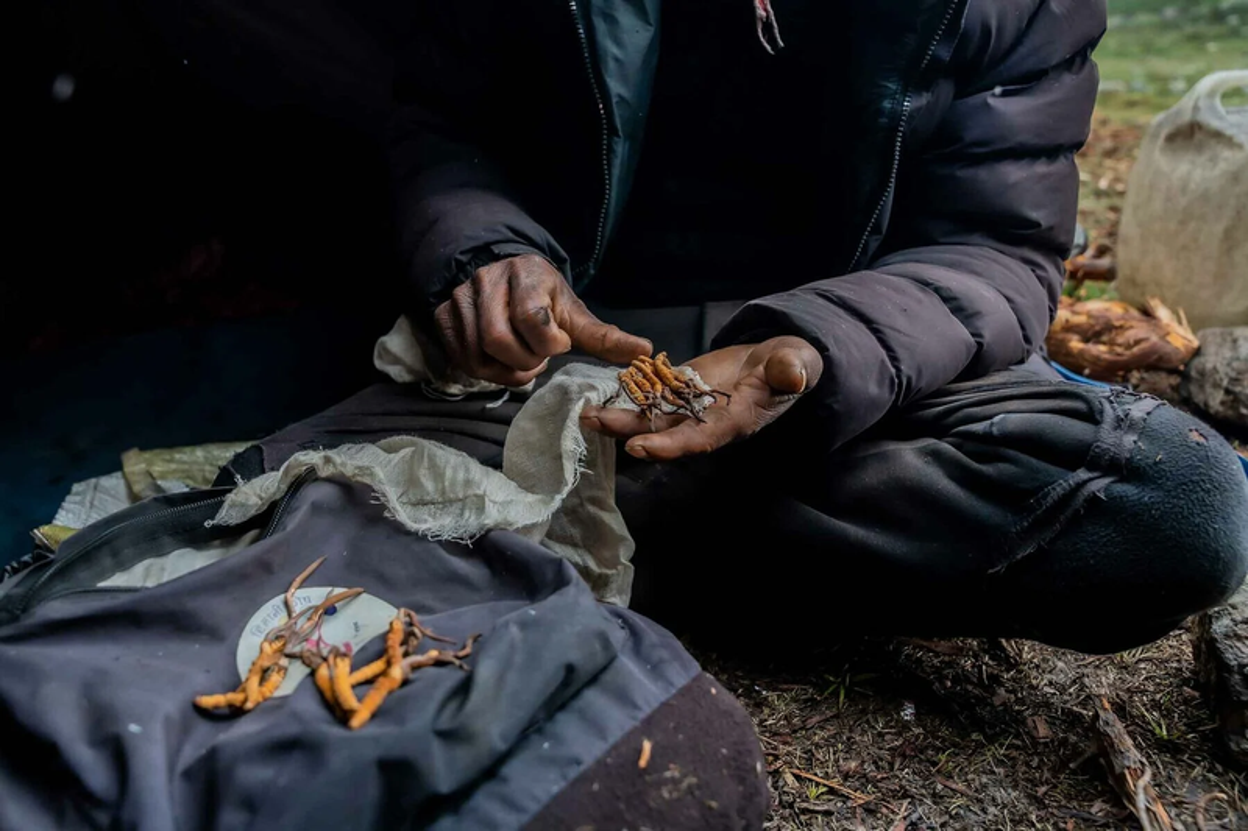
From the image, the width of the twig at pixel <1130, 770> is estimated at 3 cm.
The z-distance from the camera to the backpack zipper at pixel <144, 521> is 84 cm.
Measured from the camera, the twig at pixel <1130, 770> is 87 cm away.
